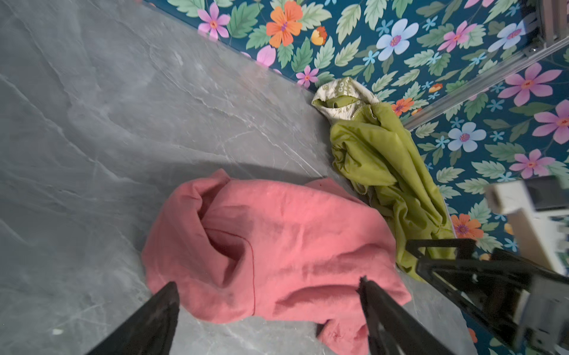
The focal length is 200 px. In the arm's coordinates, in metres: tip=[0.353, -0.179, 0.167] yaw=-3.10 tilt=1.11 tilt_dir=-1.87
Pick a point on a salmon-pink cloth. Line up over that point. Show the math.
Salmon-pink cloth: at (267, 249)
Going straight down, the gripper lands at: (206, 300)
Gap right in the image ≈ 0.050 m
Gap up in the image ≈ 0.041 m
Image right, in the arm's axes = (cos(yaw), sin(yaw)) = (cos(-3.10), sin(-3.10)) = (-0.999, -0.042)
Image up, in the arm's axes = (-sin(yaw), cos(yaw)) = (0.042, -0.999)
Move = gap right × image right + gap up × image up = 0.050 × (-0.999, -0.042) + 0.041 × (0.042, -0.999) = (-0.048, -0.043) m
New position = tip + move = (0.353, -0.179) + (-0.048, -0.043) = (0.305, -0.222) m
Distance to move = √((-0.048)² + (-0.043)²) = 0.064 m
Lined up to begin with (within 0.02 m)? 0.064 ≥ 0.02, so no
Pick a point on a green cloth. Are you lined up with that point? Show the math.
Green cloth: at (378, 159)
Going straight down, the gripper lands at: (206, 300)
Gap right in the image ≈ 0.302 m
Gap up in the image ≈ 0.235 m
Image right, in the arm's axes = (cos(yaw), sin(yaw)) = (cos(-3.10), sin(-3.10)) = (-0.999, -0.042)
Image up, in the arm's axes = (-sin(yaw), cos(yaw)) = (0.042, -0.999)
Move = gap right × image right + gap up × image up = 0.302 × (-0.999, -0.042) + 0.235 × (0.042, -0.999) = (-0.292, -0.247) m
New position = tip + move = (0.353, -0.179) + (-0.292, -0.247) = (0.061, -0.426) m
Distance to move = √((-0.292)² + (-0.247)²) = 0.382 m
Lined up (within 0.02 m)? 0.382 ≥ 0.02, so no
